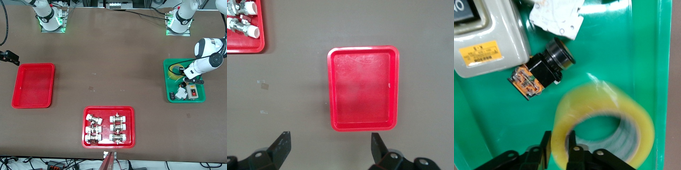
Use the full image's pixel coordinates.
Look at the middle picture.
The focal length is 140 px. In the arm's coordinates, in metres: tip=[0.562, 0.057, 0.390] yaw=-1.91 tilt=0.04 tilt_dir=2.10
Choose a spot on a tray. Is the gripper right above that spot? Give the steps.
Tray: at (363, 88)
Spot straight below the gripper: (340, 86)
Offset right in the image ≈ 0.094 m
Offset up in the image ≈ -0.010 m
Image right, in the arm's axes = (cos(yaw), sin(yaw)) = (cos(-1.91), sin(-1.91)) = (-0.333, -0.943)
Image up, in the arm's axes = (-sin(yaw), cos(yaw)) = (0.943, -0.333)
Move = offset right × image right + offset up × image up = 0.094 × (-0.333, -0.943) + (-0.010) × (0.943, -0.333) = (-0.041, -0.085) m
New position = tip + move = (0.562, 0.057) + (-0.041, -0.085) = (0.521, -0.028) m
Length of the move = √((-0.041)² + (-0.085)²) = 0.094 m
Lined up (within 0.02 m)? 0.094 ≥ 0.02, so no
